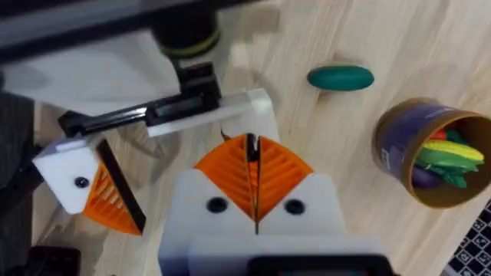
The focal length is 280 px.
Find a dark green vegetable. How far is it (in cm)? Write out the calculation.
Pixel: (339, 77)
Endpoints: (307, 78), (374, 78)
Size in the image = 374 - 307 = 67 px
Real size ≈ 8.9 cm
Depth = focal length × real size / size in the image = 280 × 8.9 / 67 = 37.2 cm
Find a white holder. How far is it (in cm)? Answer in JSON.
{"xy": [247, 108], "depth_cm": 19.3}
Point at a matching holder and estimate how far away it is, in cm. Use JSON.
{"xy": [399, 146], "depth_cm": 37.8}
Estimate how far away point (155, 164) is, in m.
0.406
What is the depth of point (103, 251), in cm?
44.8
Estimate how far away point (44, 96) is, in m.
0.122
